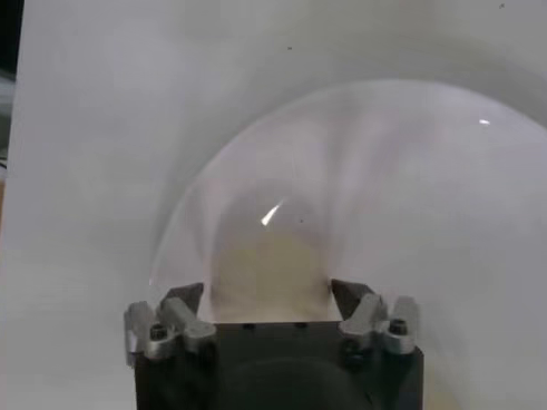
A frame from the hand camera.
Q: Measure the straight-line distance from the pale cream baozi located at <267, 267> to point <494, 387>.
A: Around 17.6 centimeters, point to point.
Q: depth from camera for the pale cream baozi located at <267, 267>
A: The pale cream baozi located at <267, 267> sits about 25.2 centimeters away.
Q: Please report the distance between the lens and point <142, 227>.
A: Maybe 26.2 centimeters.
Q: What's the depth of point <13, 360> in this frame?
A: I'd estimate 25.6 centimeters.
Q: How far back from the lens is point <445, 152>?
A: About 25.3 centimeters from the camera.
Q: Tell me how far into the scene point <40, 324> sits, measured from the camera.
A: Somewhere near 25.8 centimeters.
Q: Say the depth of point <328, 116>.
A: The depth is 24.4 centimeters.
